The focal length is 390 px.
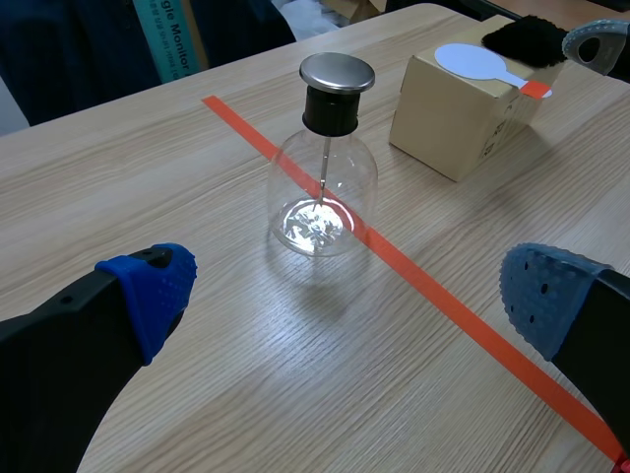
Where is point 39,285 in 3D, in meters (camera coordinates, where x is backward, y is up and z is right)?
(-0.312, -0.033, -0.227)

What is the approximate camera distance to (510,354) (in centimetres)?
29.7

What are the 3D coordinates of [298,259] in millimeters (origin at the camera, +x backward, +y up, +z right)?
(-342, -13, -17)

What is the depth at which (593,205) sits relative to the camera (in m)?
0.406

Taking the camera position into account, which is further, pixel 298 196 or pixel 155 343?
pixel 298 196

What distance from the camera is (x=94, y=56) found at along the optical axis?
0.489 meters

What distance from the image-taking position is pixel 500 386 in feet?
0.922

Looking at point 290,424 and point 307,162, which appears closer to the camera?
point 290,424

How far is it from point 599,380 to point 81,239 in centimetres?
37.8

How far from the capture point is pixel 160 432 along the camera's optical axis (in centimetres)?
25.1

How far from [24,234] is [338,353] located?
0.298 metres

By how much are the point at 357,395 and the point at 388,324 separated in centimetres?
6.2

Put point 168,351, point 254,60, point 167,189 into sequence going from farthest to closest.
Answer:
1. point 254,60
2. point 167,189
3. point 168,351

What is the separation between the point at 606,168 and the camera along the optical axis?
1.457 ft

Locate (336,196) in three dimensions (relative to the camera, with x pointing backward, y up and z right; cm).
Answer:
(-29.9, 3.7, 1.4)

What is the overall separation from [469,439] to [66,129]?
0.500 metres

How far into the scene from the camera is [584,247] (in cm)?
36.9

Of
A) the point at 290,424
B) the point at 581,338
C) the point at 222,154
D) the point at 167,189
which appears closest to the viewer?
the point at 581,338

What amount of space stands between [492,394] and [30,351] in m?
0.290

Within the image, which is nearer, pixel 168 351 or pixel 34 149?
pixel 168 351

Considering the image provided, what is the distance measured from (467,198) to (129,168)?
1.160ft

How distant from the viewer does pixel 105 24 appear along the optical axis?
476mm

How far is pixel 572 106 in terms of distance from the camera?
523 mm
